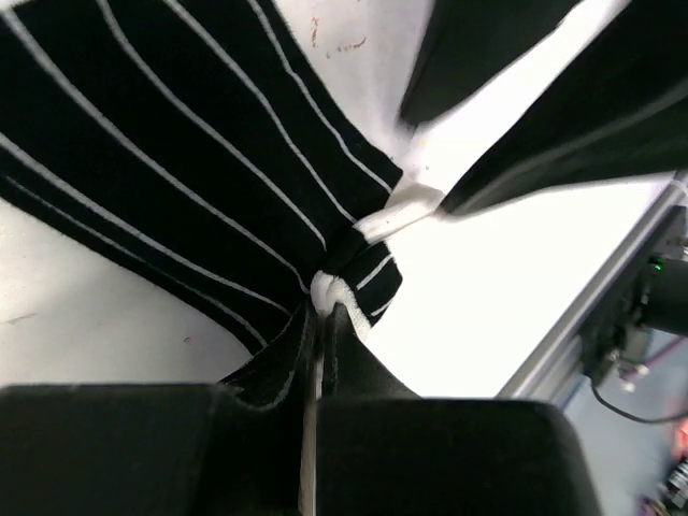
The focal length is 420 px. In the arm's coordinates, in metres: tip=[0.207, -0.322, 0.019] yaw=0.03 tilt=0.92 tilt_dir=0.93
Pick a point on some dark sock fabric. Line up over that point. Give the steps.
Dark sock fabric: at (173, 133)
Where the gripper would land: (310, 304)
Gap right in the picture ≈ -0.047 m
Gap up in the picture ≈ 0.057 m
Picture right, in the arm's axes = (cos(yaw), sin(yaw)) = (cos(0.03), sin(0.03)) = (1.000, 0.030)
Picture up, in the arm's axes = (-sin(yaw), cos(yaw)) = (-0.030, 1.000)
Move = gap right * picture right + gap up * picture up = -0.047 * (1.000, 0.030) + 0.057 * (-0.030, 1.000) = (-0.049, 0.056) m
Target = tip + move = (0.207, -0.322) + (-0.049, 0.056) = (0.158, -0.266) m
Length of the move = sqrt((-0.049)^2 + 0.056^2) = 0.074 m
Lined up before the move (within 0.02 m)? 0.074 >= 0.02, so no
